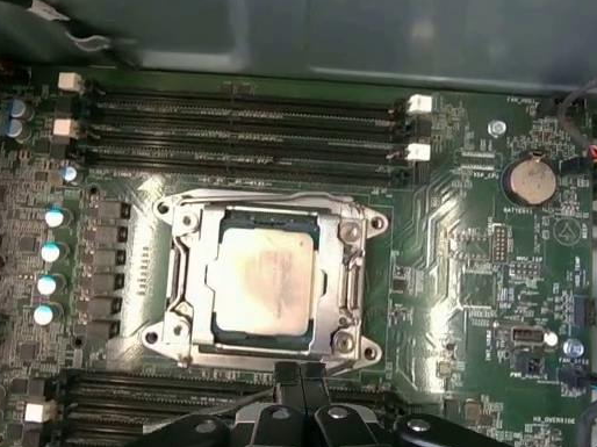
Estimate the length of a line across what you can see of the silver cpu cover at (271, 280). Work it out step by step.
Real size: about 8.2 cm
Edge pixels: (169, 276), (363, 285)
Apparent size = sqrt((363 - 169)^2 + (285 - 276)^2) = 194 px
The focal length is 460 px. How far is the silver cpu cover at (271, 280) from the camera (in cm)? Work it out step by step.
Depth = focal length * real size / apparent size = 460 * 8.2 / 194 = 19.4 cm
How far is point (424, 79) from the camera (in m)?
0.202
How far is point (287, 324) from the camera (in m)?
0.191
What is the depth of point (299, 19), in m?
0.161
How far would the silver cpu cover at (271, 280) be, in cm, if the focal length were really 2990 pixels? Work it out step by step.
Depth = focal length * real size / apparent size = 2990 * 8.2 / 194 = 126.4 cm
